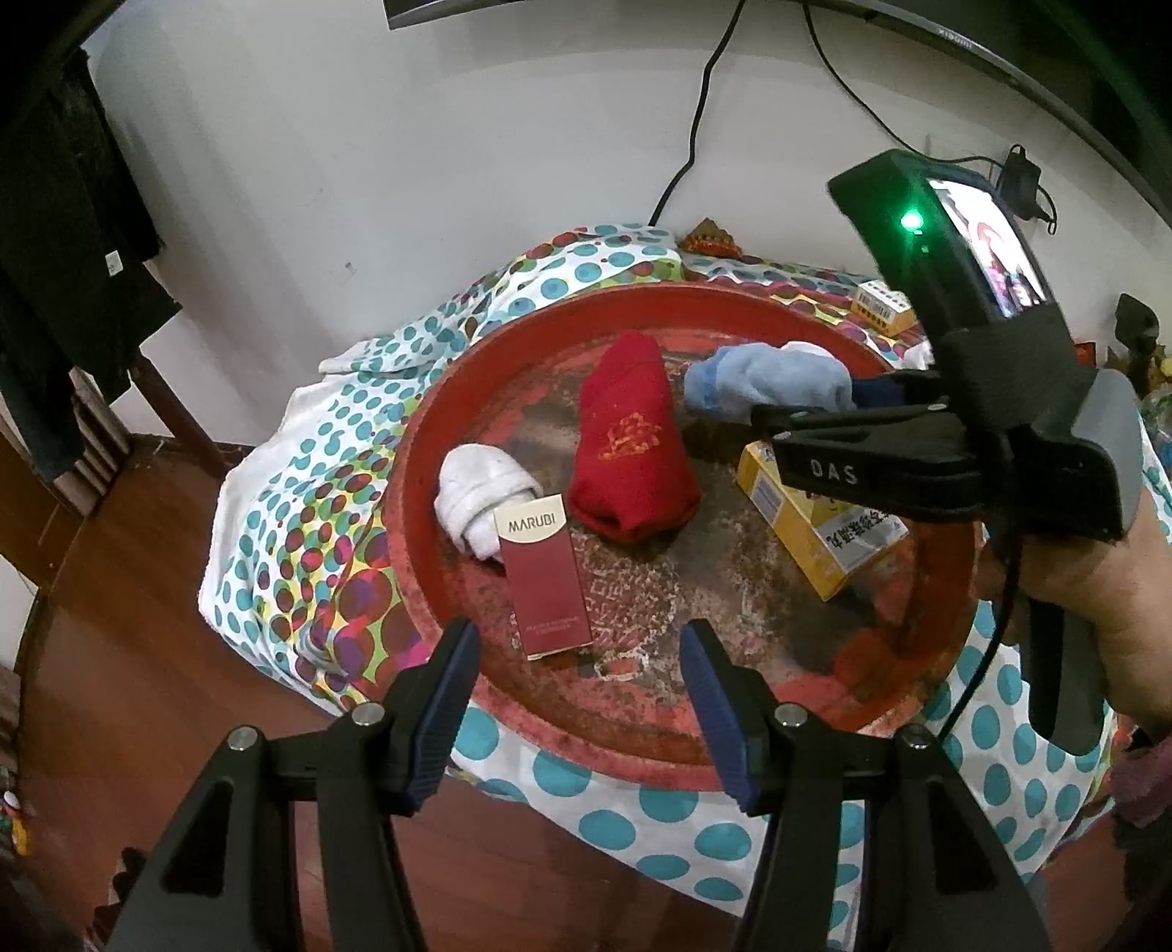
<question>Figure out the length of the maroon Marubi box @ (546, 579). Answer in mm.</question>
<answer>approximately 61 mm</answer>
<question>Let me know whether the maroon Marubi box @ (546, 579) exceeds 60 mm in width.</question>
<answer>no</answer>
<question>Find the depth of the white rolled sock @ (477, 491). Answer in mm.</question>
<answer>approximately 210 mm</answer>
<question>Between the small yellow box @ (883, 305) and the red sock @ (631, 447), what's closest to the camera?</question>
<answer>the red sock</answer>
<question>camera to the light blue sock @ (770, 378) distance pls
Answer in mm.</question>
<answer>approximately 192 mm</answer>
